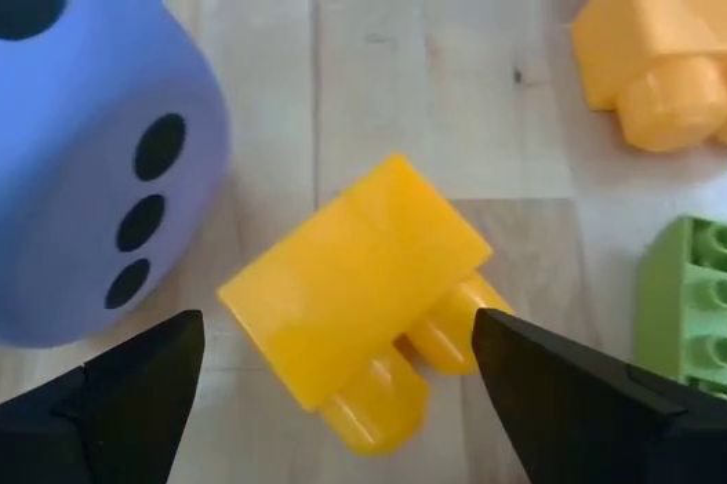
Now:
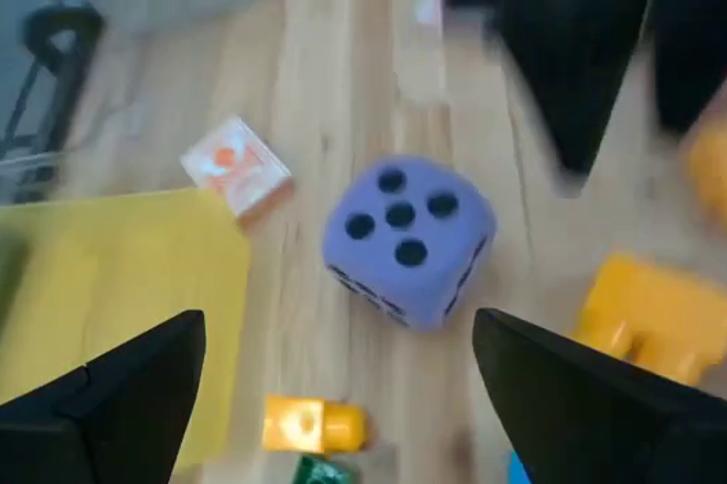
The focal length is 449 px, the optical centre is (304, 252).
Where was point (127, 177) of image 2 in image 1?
out of view
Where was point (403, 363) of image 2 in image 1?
hidden
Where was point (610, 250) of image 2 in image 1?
[452, 178]
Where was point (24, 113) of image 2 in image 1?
out of view
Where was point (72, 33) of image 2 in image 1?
out of view
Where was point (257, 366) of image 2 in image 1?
out of view
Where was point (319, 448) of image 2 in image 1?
out of view
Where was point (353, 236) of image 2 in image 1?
out of view
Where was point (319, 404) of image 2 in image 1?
out of view
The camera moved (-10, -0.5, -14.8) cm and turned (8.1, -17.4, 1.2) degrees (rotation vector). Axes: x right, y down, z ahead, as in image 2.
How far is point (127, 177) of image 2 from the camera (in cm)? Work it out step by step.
In image 1: out of view, so can't triangulate
Estimated depth: about 43.4 cm
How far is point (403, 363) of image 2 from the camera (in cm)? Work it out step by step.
In image 1: hidden, so can't triangulate
Estimated depth: about 29.2 cm
